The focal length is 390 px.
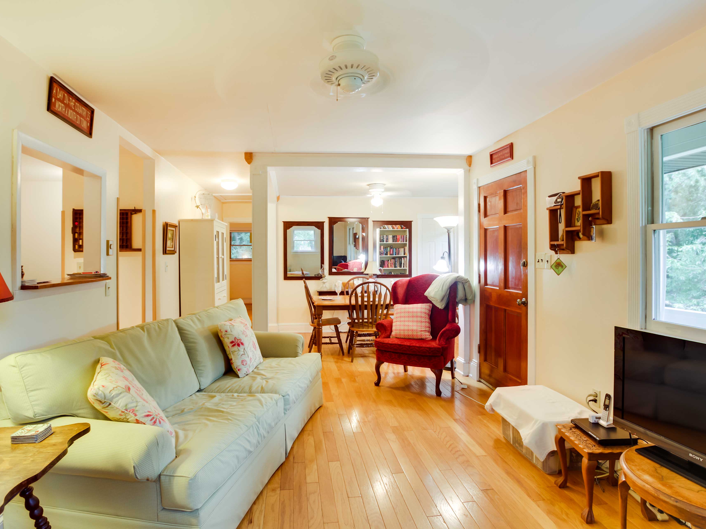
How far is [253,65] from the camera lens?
2.12 meters

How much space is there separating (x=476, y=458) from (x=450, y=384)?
1512 mm

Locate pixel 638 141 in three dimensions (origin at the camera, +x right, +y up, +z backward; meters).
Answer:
(1.58, 0.69, -2.23)

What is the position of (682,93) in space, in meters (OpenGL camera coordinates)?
(1.64, 0.86, -2.01)

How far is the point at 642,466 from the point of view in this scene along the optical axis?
164 centimetres

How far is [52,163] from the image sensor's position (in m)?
2.40

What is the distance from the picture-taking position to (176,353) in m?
2.43

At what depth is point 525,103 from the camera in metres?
2.77

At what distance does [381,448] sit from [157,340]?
163 cm

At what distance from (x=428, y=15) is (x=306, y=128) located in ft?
5.45

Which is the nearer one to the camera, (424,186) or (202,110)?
(202,110)

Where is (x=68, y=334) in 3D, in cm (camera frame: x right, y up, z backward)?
(-178, -43, -234)

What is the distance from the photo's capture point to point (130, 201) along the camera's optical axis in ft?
13.0

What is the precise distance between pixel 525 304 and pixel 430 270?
3815 mm

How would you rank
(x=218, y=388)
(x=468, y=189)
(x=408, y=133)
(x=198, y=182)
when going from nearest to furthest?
1. (x=218, y=388)
2. (x=408, y=133)
3. (x=468, y=189)
4. (x=198, y=182)

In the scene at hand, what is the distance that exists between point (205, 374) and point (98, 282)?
1030 millimetres

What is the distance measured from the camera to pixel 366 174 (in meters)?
4.97

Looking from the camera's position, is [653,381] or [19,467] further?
[653,381]

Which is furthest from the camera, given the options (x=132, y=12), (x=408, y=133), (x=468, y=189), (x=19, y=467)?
(x=468, y=189)

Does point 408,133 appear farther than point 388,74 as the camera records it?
Yes

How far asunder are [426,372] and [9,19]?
432cm

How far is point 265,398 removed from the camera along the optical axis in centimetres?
235

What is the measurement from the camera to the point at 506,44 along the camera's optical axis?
1.96 meters
